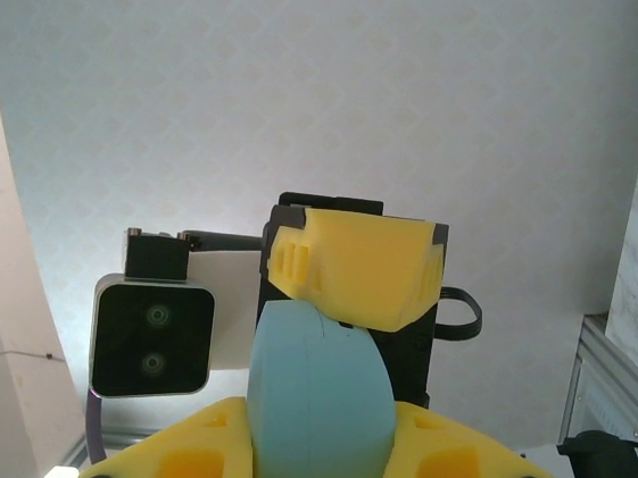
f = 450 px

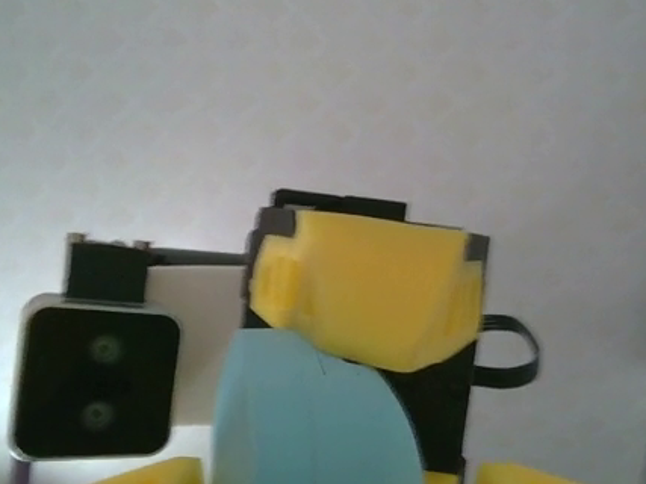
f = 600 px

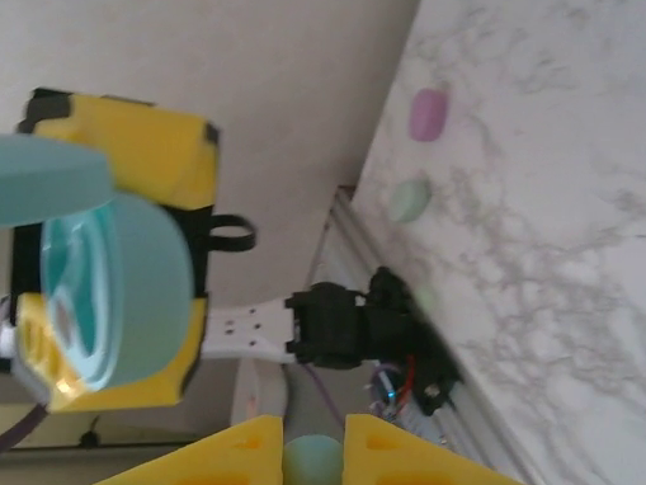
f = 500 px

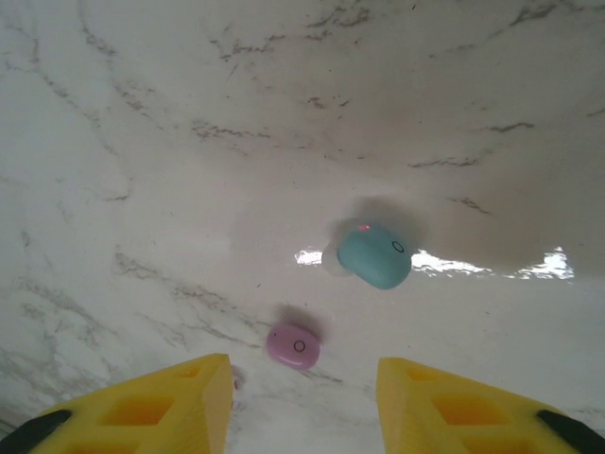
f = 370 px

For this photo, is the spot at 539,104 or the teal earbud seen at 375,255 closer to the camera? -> The spot at 539,104 is nearer the lens.
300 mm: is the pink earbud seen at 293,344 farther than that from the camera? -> nope
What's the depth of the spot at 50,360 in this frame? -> Depth: 305 mm.
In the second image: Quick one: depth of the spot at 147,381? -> Roughly 167 mm from the viewpoint.
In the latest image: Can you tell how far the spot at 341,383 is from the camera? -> Roughly 155 mm from the viewpoint.
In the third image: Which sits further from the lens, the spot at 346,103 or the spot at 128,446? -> The farther one is the spot at 128,446.
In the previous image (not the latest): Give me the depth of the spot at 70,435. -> Maybe 2883 mm.
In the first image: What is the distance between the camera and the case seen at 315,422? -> Somewhere near 70 mm.
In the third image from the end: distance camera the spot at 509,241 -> Maybe 703 mm.
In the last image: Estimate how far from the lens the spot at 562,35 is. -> Looks like 75 mm.
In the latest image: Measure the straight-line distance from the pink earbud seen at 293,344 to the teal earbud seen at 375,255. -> 56 mm or so.
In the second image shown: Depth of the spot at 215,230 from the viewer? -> The camera is 718 mm from the spot at 215,230.
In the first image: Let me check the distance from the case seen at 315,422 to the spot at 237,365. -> Roughly 120 mm in a straight line.
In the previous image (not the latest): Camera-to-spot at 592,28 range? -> About 400 mm.
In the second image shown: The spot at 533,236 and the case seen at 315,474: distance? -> I'd say 673 mm.
